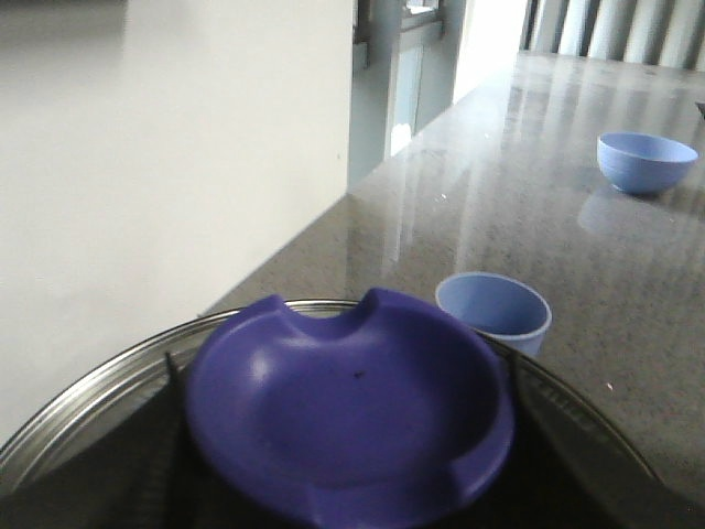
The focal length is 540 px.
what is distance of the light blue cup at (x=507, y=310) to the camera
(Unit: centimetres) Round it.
Approximately 44 cm.
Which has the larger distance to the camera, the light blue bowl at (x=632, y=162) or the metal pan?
The light blue bowl.
